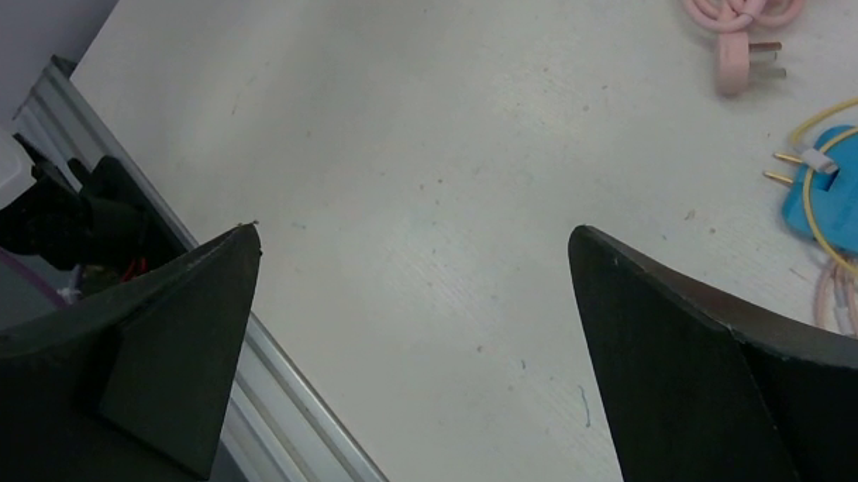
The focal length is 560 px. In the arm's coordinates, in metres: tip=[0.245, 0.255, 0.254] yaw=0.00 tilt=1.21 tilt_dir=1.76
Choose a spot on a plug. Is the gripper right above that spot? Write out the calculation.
Plug: pixel (740, 61)
Where the gripper would land: (581, 297)
Offset right in the picture: about 0.107 m
Offset up in the picture: about 0.126 m
Picture right, in the arm's axes = (cos(yaw), sin(yaw)) = (cos(0.00), sin(0.00)) = (1.000, 0.000)
Picture up, in the arm's axes = (-sin(yaw), cos(yaw)) = (0.000, 1.000)
Move = offset right * picture right + offset up * picture up = 0.107 * (1.000, 0.000) + 0.126 * (0.000, 1.000) = (0.107, 0.126) m
New position = tip + move = (0.245, 0.255) + (0.107, 0.126) = (0.352, 0.381) m
Distance to move = sqrt(0.107^2 + 0.126^2) = 0.165 m
Lined up (within 0.02 m)? 0.165 >= 0.02, so no
